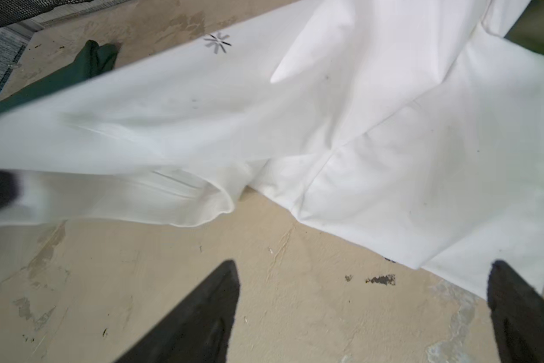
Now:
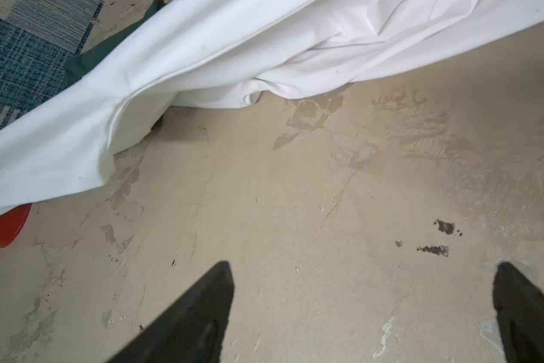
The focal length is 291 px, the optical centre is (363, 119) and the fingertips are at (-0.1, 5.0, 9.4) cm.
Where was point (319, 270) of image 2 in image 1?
[269, 317]
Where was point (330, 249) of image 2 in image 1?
[279, 293]
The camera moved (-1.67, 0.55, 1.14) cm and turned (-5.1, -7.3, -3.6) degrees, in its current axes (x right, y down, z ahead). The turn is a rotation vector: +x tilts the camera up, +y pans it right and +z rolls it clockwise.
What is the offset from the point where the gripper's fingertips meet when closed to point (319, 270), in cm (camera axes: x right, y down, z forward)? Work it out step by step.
Match in image 1: (269, 317)
Lens distortion: small
With the camera's turn undone = (269, 317) rotated by (5.1, 7.3, 3.6) degrees = (302, 271)
Parallax in x = 302 − 319 = -17 px
Pixels from centre = 302 − 363 = -61 px
Depth = (focal length × move right − pixels from centre × move ahead) ÷ parallax = (291 × (-1.67) − (-61) × 1.14) ÷ (-17) = (-485.97 − (-69.54)) ÷ (-17) = -416.43 ÷ (-17) = 24.5 cm
Right of the camera ≈ -3.7 cm
Down from the camera ≈ 11.9 cm
From the fingertips = (right, down, depth) − fingertips = (-3.7, 11.9, 24.5) − (-0.1, 5.0, 9.4) = (-3.6, 6.9, 15.1) cm
Between the fingers? no
